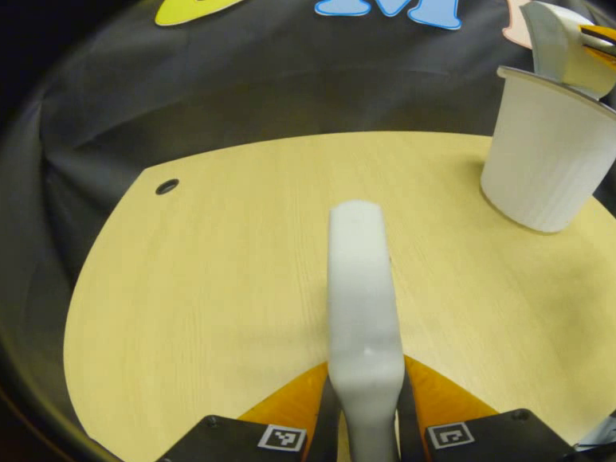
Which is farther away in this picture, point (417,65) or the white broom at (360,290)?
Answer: point (417,65)
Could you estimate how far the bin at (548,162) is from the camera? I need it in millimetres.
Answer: 201 mm
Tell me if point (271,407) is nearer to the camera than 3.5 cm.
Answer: no
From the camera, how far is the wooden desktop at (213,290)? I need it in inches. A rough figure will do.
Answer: 11 in
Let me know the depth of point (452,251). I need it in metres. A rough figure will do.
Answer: 0.27 m
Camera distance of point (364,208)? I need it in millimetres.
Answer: 149 mm
